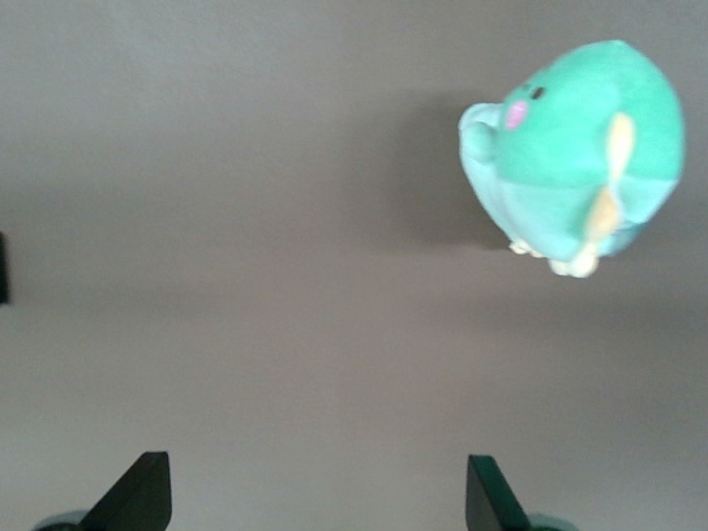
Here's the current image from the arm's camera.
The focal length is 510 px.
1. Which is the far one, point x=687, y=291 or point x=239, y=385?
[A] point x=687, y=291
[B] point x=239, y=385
B
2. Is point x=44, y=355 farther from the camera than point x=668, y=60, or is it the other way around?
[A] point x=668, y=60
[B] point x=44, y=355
B
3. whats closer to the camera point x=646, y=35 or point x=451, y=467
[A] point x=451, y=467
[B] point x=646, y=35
B
